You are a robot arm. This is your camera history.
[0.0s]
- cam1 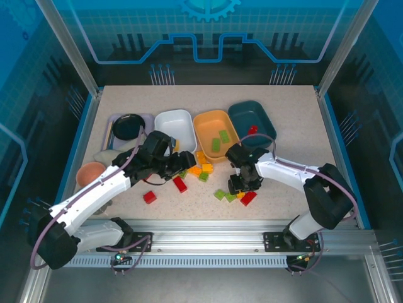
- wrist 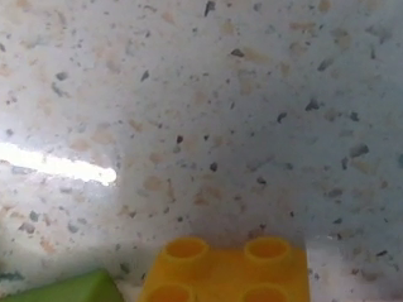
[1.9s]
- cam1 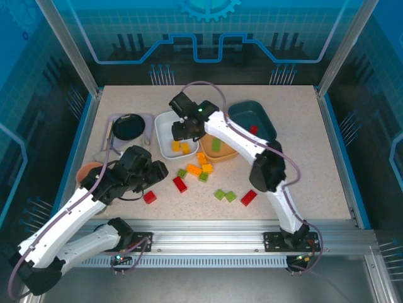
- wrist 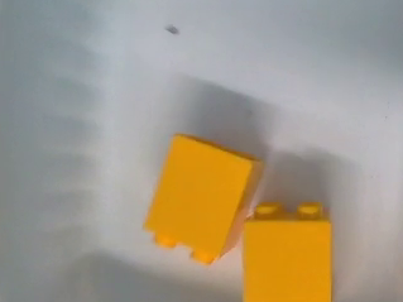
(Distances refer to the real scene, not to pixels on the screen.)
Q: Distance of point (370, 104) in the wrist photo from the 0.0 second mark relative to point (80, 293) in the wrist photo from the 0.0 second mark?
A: Straight-line distance, point (80, 293) in the wrist photo from the 0.0 second mark to point (370, 104) in the wrist photo from the 0.0 second mark: 3 inches.
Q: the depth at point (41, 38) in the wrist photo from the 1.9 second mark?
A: The depth at point (41, 38) in the wrist photo from the 1.9 second mark is 8 inches.
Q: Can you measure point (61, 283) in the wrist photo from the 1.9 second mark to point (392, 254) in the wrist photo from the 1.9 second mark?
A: Going straight from point (61, 283) in the wrist photo from the 1.9 second mark to point (392, 254) in the wrist photo from the 1.9 second mark covers 5 inches.
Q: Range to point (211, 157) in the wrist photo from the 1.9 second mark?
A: Point (211, 157) in the wrist photo from the 1.9 second mark lies at roughly 7 inches from the camera.
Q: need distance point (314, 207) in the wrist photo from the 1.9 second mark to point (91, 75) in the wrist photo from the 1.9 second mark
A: Point (91, 75) in the wrist photo from the 1.9 second mark lies at a distance from point (314, 207) in the wrist photo from the 1.9 second mark of about 4 inches.
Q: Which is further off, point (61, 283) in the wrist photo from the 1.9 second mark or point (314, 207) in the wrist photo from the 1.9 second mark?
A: Between point (61, 283) in the wrist photo from the 1.9 second mark and point (314, 207) in the wrist photo from the 1.9 second mark, the one lying at greater depth is point (61, 283) in the wrist photo from the 1.9 second mark.
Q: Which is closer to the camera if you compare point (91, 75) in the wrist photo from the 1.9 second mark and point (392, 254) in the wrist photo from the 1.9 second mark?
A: When point (91, 75) in the wrist photo from the 1.9 second mark and point (392, 254) in the wrist photo from the 1.9 second mark are compared by distance to the camera, the closer is point (392, 254) in the wrist photo from the 1.9 second mark.
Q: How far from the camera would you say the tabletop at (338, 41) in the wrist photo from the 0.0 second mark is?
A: The tabletop at (338, 41) in the wrist photo from the 0.0 second mark is at a depth of 3 inches.
